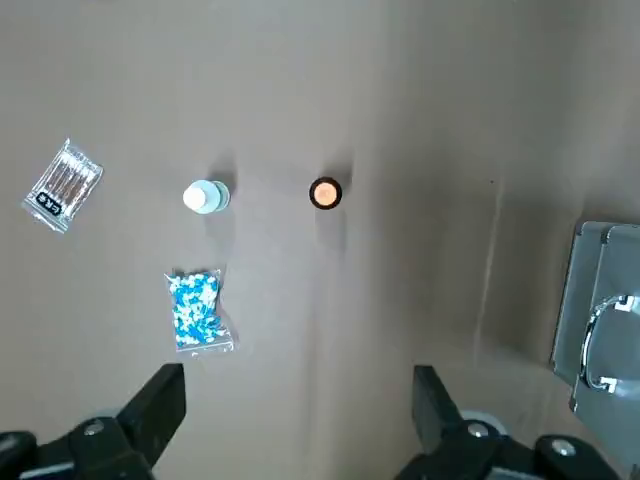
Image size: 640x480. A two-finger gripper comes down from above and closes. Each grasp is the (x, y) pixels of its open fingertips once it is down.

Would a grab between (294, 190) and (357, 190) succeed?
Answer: Yes

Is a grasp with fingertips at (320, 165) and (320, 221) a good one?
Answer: Yes

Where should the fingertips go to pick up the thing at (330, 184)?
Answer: [[307, 178], [345, 206]]

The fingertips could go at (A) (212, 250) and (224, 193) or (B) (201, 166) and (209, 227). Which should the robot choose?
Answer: B

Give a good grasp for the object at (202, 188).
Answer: [[202, 174], [206, 220]]

